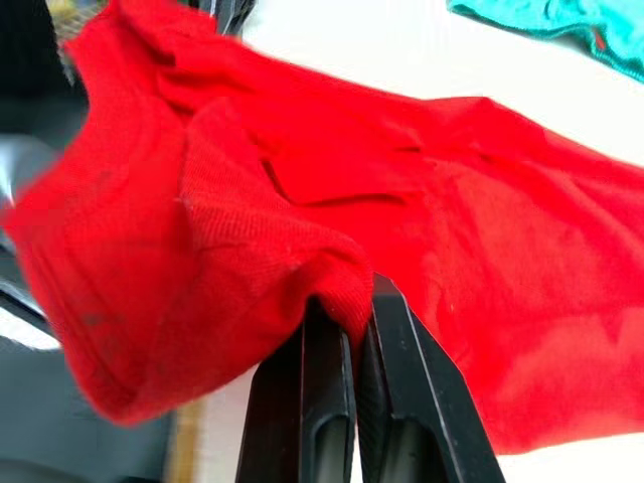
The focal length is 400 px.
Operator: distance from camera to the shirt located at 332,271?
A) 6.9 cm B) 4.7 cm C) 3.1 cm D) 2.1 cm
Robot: A
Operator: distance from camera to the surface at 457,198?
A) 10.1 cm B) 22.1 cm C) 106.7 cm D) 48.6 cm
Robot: B
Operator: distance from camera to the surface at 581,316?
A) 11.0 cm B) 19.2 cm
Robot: B
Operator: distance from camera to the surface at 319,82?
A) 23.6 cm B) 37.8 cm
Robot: A
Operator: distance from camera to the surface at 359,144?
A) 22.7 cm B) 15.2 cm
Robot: A
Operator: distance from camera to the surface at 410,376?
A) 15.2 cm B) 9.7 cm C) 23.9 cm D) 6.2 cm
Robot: D
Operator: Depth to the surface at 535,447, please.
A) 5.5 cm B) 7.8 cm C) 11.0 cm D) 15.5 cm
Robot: D
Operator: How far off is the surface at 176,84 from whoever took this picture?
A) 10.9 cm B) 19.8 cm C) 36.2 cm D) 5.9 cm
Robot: B
